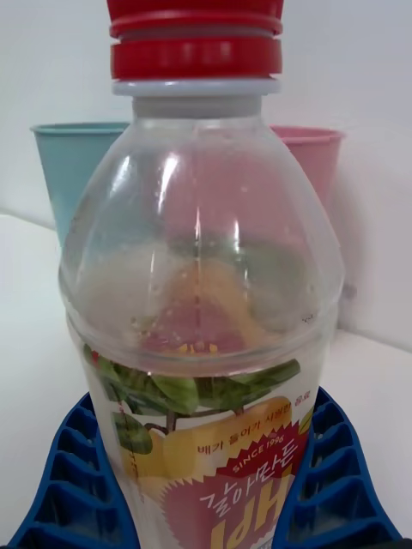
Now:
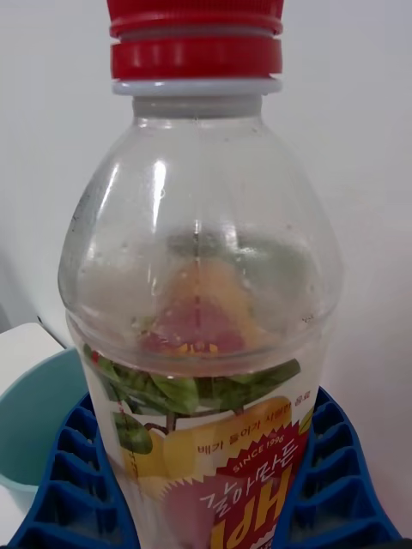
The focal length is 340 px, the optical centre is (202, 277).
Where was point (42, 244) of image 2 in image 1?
[26, 95]
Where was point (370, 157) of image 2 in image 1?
out of view
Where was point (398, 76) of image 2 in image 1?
out of view
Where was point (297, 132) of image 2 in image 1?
out of view
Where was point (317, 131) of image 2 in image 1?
out of view
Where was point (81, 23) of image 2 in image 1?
out of view
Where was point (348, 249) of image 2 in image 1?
out of view
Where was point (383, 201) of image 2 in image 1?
out of view
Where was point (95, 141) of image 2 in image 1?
out of view
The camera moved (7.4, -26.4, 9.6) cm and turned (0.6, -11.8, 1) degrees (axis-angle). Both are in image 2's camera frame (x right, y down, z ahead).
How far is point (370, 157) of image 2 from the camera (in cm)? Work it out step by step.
In image 1: out of view, so can't triangulate
Depth by eye ~ 15.3 cm
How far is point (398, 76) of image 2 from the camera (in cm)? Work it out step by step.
In image 1: out of view, so can't triangulate
Depth by eye ~ 13.5 cm
